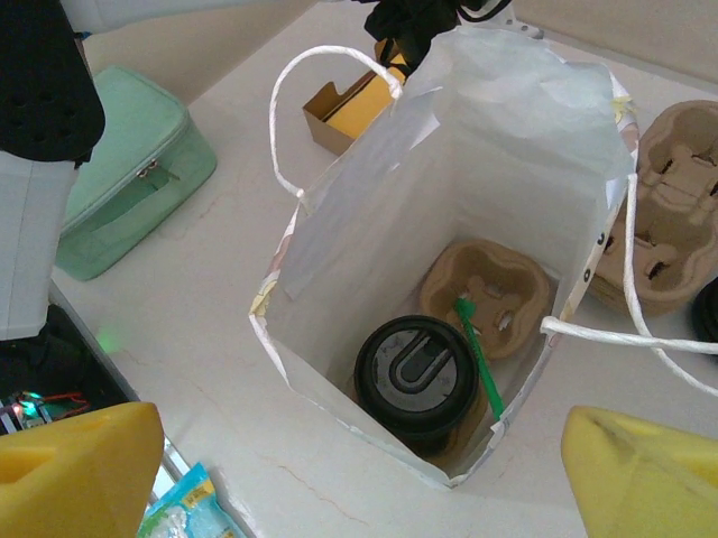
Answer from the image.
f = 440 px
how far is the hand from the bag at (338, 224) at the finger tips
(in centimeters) About 17.0 cm.
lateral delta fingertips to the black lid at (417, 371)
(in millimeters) 39 mm to the right.
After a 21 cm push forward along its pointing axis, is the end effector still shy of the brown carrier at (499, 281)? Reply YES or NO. YES.
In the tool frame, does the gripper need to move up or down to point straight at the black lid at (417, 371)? Down.
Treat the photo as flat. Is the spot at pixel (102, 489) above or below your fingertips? Below.
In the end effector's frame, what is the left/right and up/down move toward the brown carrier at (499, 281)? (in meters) 0.137 m to the right, 0.135 m down.
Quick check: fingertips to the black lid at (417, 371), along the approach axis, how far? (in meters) About 0.174 m.
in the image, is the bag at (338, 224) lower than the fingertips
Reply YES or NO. NO.
